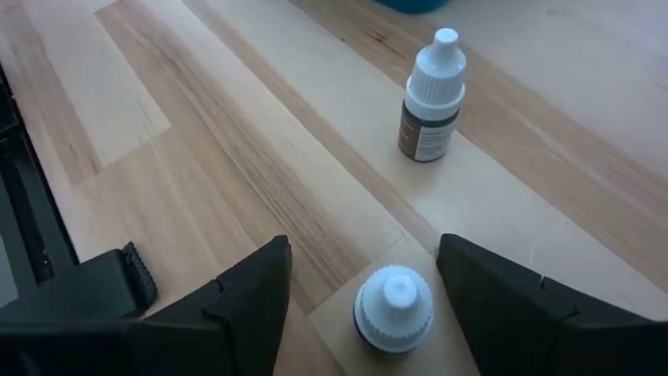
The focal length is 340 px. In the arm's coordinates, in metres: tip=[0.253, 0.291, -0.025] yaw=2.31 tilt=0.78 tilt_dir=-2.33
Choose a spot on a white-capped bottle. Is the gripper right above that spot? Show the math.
White-capped bottle: at (394, 307)
Going straight down, the gripper lands at: (367, 252)
Gap right in the picture ≈ 0.003 m
Gap up in the picture ≈ -0.022 m
Picture right, in the arm's axes = (cos(yaw), sin(yaw)) = (cos(2.31), sin(2.31)) = (-0.674, 0.739)
Picture up, in the arm's axes = (-sin(yaw), cos(yaw)) = (-0.739, -0.674)
Move = gap right * picture right + gap up * picture up = 0.003 * (-0.674, 0.739) + (-0.022) * (-0.739, -0.674) = (0.014, 0.017) m
Goal = tip + move = (0.253, 0.291) + (0.014, 0.017) = (0.267, 0.308) m
Distance to move = sqrt(0.014^2 + 0.017^2) = 0.022 m
Lined up (within 0.02 m)? 0.022 >= 0.02, so no
